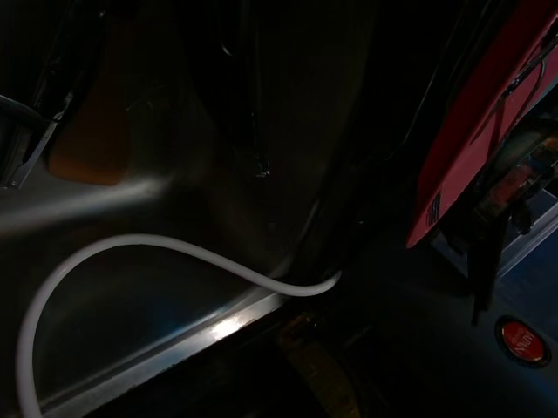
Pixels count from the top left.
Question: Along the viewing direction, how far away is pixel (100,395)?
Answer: About 28.8 centimeters.

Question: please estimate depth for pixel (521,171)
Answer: About 32.4 centimeters.

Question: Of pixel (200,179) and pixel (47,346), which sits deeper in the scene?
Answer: Pixel (200,179).

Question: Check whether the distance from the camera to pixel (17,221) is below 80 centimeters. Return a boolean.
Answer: True

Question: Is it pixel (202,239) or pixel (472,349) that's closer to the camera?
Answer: Pixel (472,349).

